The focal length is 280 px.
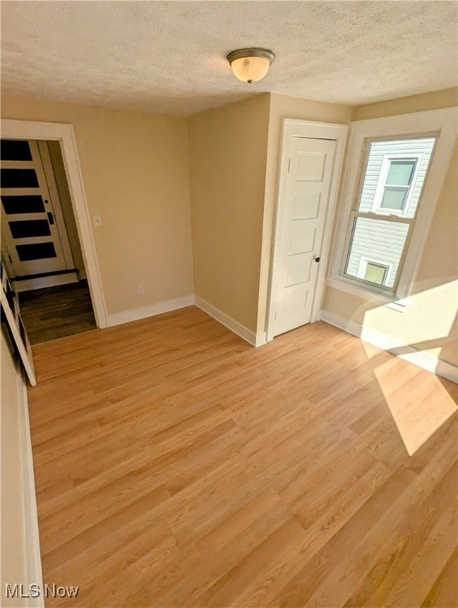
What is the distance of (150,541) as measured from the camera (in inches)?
57.4

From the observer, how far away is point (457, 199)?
2.24 m

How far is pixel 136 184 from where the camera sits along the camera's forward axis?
314 centimetres

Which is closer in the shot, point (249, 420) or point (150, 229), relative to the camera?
point (249, 420)

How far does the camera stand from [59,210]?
441 cm

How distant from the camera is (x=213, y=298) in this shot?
12.0 feet

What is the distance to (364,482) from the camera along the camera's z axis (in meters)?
1.75

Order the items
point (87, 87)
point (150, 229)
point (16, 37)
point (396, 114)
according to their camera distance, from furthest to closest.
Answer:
point (150, 229)
point (396, 114)
point (87, 87)
point (16, 37)

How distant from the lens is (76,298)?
4156 millimetres

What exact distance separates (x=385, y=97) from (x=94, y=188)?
9.37ft

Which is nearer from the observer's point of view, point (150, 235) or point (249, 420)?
point (249, 420)

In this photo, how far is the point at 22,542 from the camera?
1.28 meters

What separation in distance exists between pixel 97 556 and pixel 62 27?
243 centimetres

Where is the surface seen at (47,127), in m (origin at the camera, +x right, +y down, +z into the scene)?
(-1.63, -1.58, 2.50)

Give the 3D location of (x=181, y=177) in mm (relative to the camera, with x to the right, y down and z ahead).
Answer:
(-589, -1552, 3424)

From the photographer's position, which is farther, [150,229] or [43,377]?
[150,229]

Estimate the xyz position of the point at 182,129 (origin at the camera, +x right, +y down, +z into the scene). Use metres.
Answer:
(-0.54, -2.03, 3.24)

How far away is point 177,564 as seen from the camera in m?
1.37

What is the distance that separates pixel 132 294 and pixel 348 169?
2846 millimetres

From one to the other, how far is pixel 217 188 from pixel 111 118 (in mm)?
1240

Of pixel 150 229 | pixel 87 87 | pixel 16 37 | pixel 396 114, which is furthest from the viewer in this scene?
pixel 150 229

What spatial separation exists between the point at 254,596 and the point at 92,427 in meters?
1.47

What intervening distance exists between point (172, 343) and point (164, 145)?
2.26 metres
